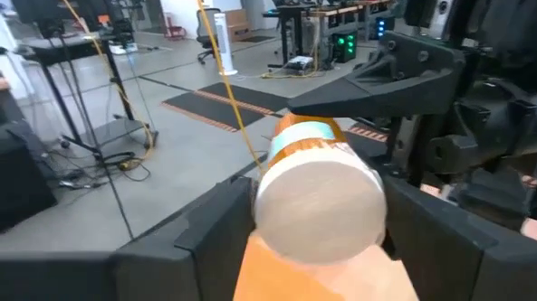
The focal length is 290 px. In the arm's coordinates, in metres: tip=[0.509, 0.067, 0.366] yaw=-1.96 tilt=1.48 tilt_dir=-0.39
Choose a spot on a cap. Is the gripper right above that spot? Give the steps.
Cap: pixel (316, 201)
Going straight down, the gripper lands at: (319, 192)
Offset right in the image ≈ -0.002 m
Offset up in the image ≈ -0.011 m
Image right, in the arm's axes = (cos(yaw), sin(yaw)) = (cos(-1.96), sin(-1.96)) = (-0.379, -0.925)
Image up, in the arm's axes = (-sin(yaw), cos(yaw)) = (0.925, -0.379)
Move = offset right × image right + offset up × image up = -0.002 × (-0.379, -0.925) + (-0.011) × (0.925, -0.379) = (-0.009, 0.006) m
Goal = tip + move = (0.509, 0.067) + (-0.009, 0.006) = (0.500, 0.073) m
Distance to move = √((-0.009)² + 0.006²) = 0.011 m
Lined up (within 0.02 m)? 0.011 < 0.02, so yes
